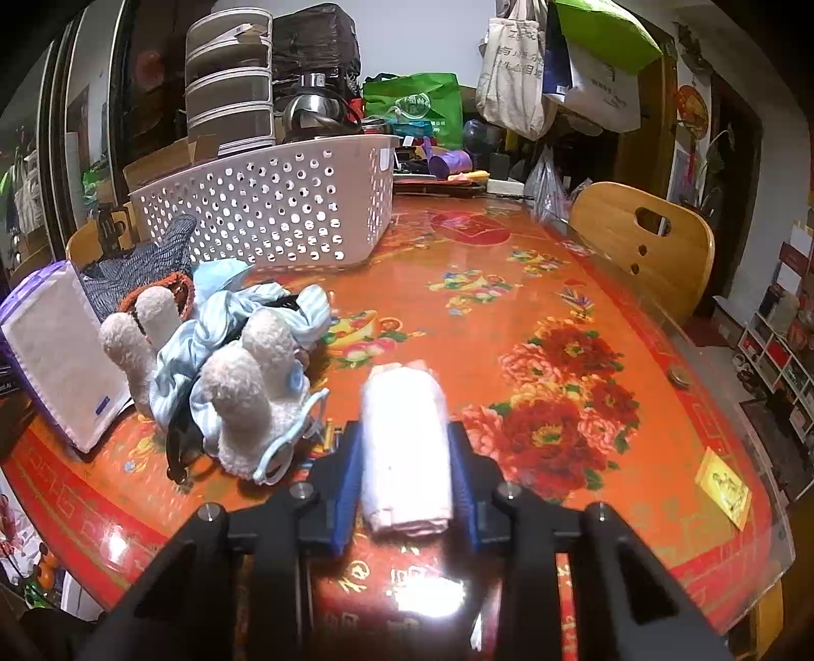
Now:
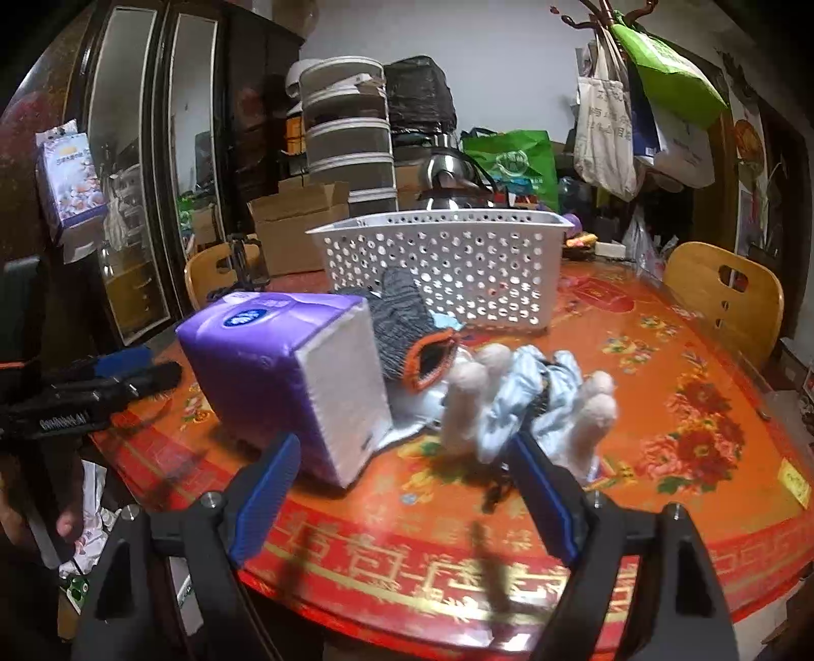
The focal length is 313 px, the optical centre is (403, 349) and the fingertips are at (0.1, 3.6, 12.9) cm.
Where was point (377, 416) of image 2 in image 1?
[110, 379]
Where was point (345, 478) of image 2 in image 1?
[83, 442]
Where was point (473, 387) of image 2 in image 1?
[112, 343]
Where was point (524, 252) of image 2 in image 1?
[313, 175]
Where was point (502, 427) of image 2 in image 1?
[173, 389]
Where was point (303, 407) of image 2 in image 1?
[21, 374]
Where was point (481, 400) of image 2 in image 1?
[139, 358]
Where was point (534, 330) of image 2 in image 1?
[349, 266]
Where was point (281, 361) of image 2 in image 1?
out of view
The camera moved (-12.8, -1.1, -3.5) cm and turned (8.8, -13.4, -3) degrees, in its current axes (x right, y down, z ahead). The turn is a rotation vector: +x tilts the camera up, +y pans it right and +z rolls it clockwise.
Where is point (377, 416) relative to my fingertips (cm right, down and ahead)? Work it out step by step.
Same point in image 1: (110, 379)
Lens distortion: too large to triangulate
Depth by eye ~ 19.3 cm
Right of the camera = (x - centre x) * depth / focal length = (377 - 403) * 19.3 / 313 = -1.6 cm
Down from the camera = (y - centre y) * depth / focal length = (416 - 349) * 19.3 / 313 = 4.1 cm
From the fingertips = (right, down, depth) - fingertips = (-1.6, 4.1, 19.3) - (0.1, 3.6, 12.9) = (-1.7, 0.5, 6.4) cm
Would the fingertips close on that exact spot? no
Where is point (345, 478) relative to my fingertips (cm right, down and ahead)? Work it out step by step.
Same point in image 1: (83, 442)
Lens distortion: too large to triangulate
Depth by eye ~ 16.7 cm
Right of the camera ~ -3.4 cm
Down from the camera ~ 7.4 cm
From the fingertips = (right, down, depth) - fingertips = (-3.4, 7.4, 16.7) - (0.1, 3.6, 12.9) = (-3.5, 3.8, 3.8) cm
Would the fingertips close on that exact spot? no
